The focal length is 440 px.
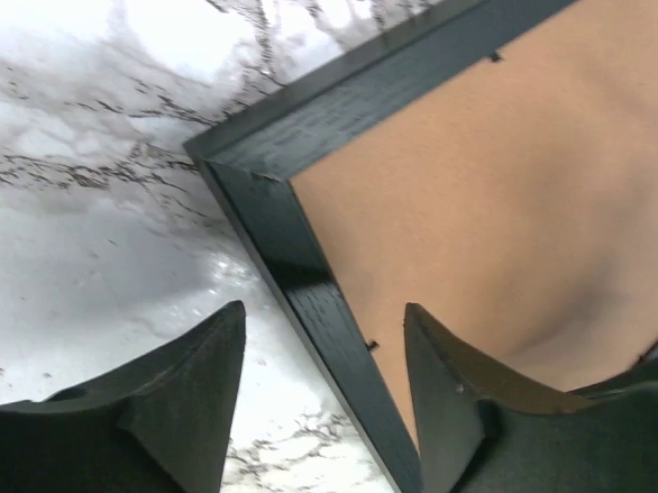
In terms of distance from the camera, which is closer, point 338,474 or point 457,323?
point 457,323

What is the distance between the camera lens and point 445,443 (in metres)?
0.085

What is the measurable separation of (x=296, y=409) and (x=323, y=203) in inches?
4.28

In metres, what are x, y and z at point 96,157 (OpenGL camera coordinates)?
(-0.067, 0.026, -0.129)

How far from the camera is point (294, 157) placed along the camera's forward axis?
0.133m

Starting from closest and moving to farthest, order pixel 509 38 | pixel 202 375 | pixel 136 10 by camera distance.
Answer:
pixel 202 375 → pixel 136 10 → pixel 509 38

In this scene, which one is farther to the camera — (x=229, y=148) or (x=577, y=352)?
(x=577, y=352)

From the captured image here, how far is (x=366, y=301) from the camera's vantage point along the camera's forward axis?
17.5 centimetres

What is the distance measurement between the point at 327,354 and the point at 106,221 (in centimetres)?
8.9

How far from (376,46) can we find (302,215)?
62 mm

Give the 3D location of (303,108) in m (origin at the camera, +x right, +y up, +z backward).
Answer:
(-0.007, 0.040, -0.129)

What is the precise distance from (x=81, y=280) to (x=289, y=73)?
94 millimetres

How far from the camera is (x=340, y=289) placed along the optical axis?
16.2 cm

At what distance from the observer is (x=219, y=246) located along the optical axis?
15.8 cm

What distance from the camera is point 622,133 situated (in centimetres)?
22.5

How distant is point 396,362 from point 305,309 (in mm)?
66

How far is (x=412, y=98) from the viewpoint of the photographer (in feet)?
0.480

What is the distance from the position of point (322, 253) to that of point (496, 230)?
0.309ft

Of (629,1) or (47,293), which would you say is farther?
(629,1)

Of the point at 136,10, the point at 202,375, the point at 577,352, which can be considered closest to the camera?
the point at 202,375

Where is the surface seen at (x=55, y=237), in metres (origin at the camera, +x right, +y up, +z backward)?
(-0.080, 0.003, -0.131)

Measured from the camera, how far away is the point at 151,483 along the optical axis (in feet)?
0.247

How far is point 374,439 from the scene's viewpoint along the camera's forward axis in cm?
20.3
